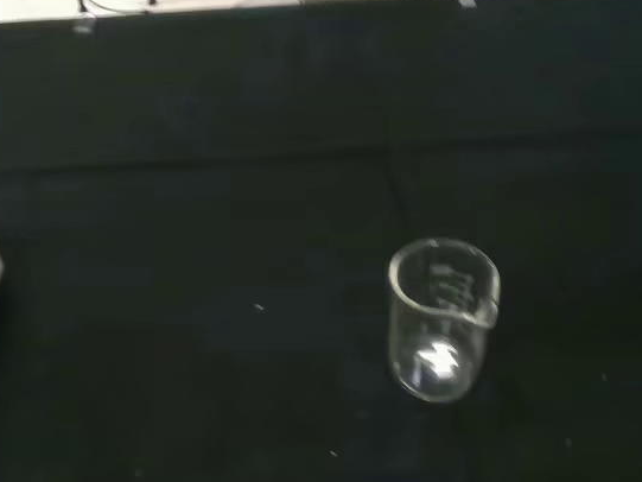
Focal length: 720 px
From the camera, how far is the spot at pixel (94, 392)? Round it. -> ~51 centimeters
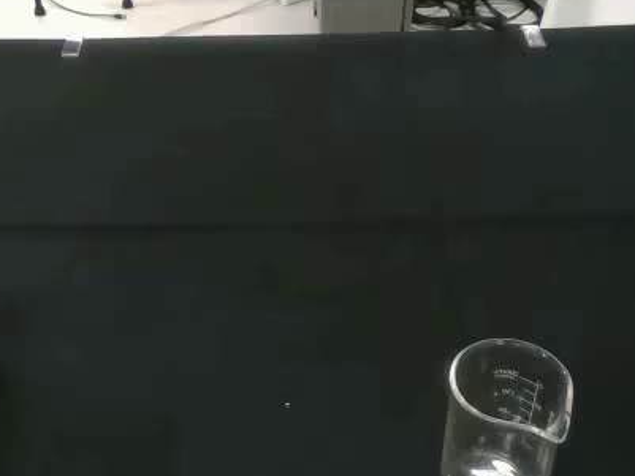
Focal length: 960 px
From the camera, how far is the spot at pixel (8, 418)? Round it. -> ~64 centimeters
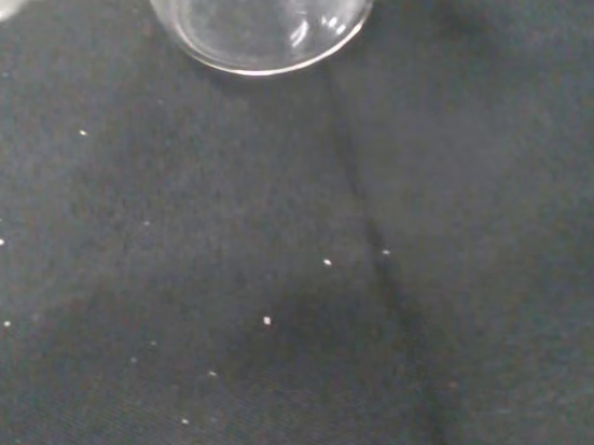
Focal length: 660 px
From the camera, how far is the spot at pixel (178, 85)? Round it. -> ~18 centimeters
